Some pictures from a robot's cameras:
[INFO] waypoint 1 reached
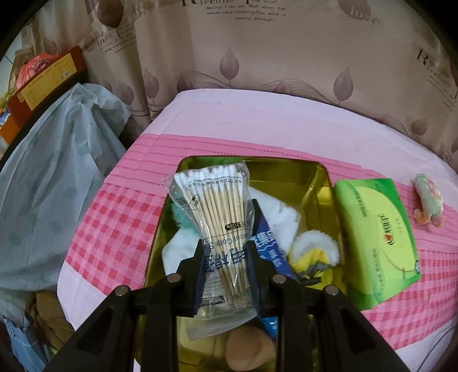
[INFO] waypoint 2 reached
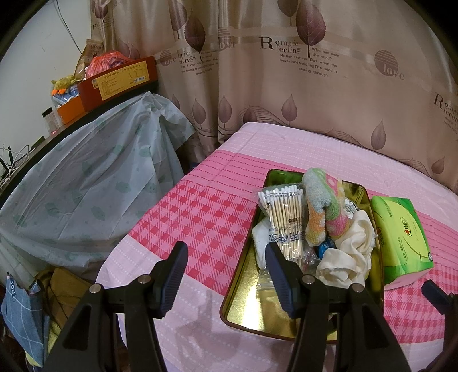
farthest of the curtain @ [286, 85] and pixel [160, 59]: pixel [160, 59]
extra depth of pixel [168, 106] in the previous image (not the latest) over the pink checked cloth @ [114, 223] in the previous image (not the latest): 17.4 centimeters
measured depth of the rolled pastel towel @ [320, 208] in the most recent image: 15.0 centimeters
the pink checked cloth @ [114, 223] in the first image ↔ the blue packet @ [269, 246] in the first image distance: 21.5 centimeters
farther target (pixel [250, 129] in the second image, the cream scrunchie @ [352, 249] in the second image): pixel [250, 129] in the second image
